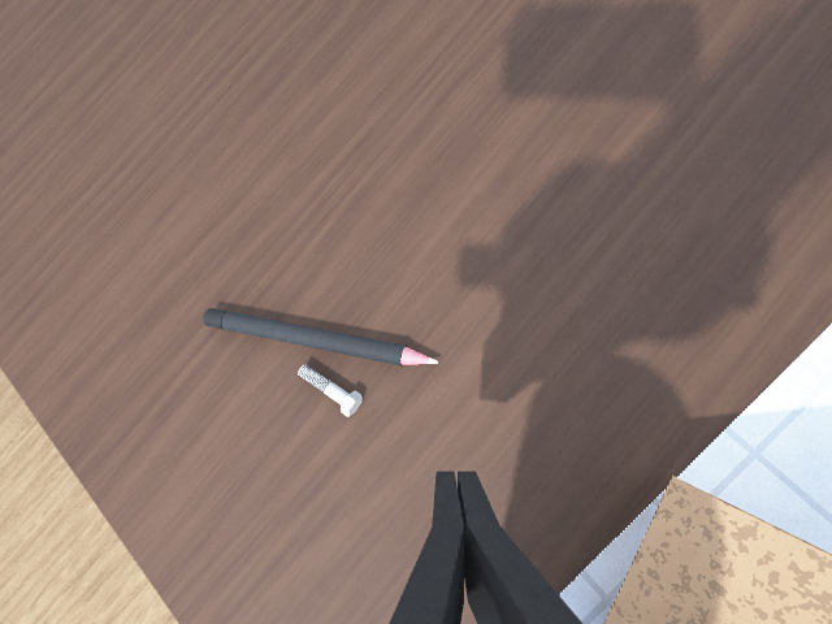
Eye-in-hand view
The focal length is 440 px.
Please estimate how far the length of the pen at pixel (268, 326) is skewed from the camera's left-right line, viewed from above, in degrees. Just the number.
12

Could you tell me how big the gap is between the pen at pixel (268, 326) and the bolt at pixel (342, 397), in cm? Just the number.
0.8

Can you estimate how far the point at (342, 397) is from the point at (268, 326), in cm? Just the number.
4.7

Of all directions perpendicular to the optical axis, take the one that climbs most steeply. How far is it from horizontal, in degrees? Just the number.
18

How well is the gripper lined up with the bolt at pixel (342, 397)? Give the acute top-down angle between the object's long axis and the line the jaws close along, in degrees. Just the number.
33

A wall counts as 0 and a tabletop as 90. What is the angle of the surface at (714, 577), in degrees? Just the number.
49

